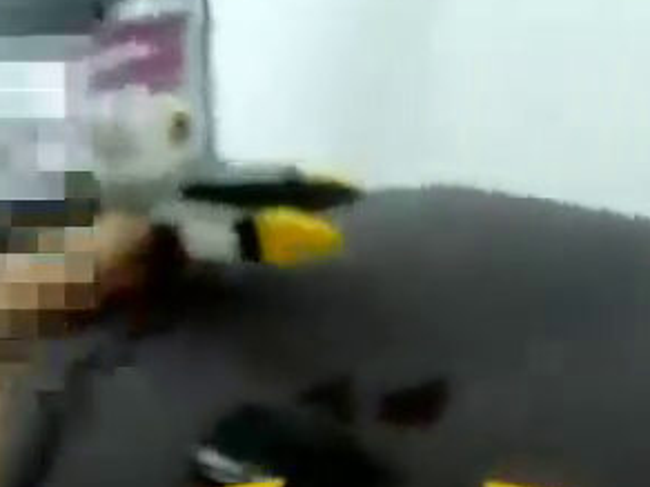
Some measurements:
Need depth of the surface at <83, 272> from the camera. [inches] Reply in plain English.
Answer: From where the picture was taken, the surface at <83, 272> is about 13.1 in away.
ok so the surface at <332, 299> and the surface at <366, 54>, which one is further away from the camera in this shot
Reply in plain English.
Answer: In this photo, of the surface at <332, 299> and the surface at <366, 54>, the more distant one is the surface at <366, 54>.
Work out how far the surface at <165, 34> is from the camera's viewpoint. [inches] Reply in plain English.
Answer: The camera sees the surface at <165, 34> at a depth of 28.3 in.
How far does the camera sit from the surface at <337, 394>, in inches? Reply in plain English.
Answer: Relative to the camera, the surface at <337, 394> sits at a depth of 8.1 in.
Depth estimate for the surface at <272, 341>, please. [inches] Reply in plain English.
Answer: Measured from the camera, the surface at <272, 341> is 10.7 in away.
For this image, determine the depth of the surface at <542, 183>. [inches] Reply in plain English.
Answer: Along the camera's viewing axis, the surface at <542, 183> is 26.6 in out.
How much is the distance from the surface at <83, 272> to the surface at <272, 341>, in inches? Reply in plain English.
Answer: Measured in 3D, the distance from the surface at <83, 272> to the surface at <272, 341> is 6.8 in.
